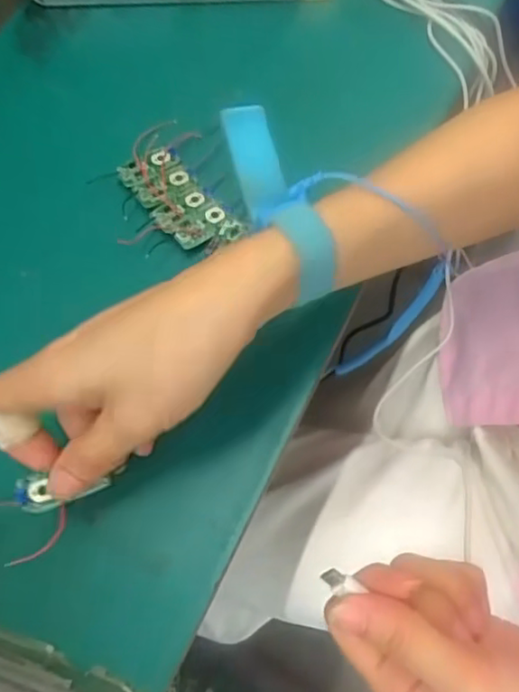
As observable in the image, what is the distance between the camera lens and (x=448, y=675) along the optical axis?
21.6cm

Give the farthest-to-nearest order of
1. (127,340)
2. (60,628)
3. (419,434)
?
(419,434) > (60,628) > (127,340)

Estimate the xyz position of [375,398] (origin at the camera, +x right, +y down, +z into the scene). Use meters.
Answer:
(0.102, 0.045, 0.507)

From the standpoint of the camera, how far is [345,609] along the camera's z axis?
236 millimetres

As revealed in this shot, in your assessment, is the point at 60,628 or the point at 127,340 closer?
the point at 127,340

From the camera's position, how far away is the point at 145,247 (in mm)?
361

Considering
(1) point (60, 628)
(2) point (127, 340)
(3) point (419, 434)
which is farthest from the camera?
(3) point (419, 434)

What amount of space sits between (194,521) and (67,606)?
0.07m

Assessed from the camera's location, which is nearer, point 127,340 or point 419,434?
point 127,340

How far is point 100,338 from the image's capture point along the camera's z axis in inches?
9.84

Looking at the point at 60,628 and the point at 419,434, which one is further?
the point at 419,434

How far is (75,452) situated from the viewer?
27.7 centimetres

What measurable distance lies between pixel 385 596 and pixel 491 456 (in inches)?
8.76

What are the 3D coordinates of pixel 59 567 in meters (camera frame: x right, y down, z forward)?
(-0.092, 0.107, 0.317)

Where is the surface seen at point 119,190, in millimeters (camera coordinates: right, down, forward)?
(-78, -92, 376)

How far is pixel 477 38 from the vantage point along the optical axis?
1.239ft

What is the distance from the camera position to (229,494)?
0.31 metres

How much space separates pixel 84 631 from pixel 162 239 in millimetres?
204

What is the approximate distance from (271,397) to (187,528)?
78 millimetres

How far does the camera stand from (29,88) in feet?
1.41

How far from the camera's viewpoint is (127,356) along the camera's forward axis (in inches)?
9.67

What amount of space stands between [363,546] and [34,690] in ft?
0.77

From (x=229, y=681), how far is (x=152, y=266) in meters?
0.73
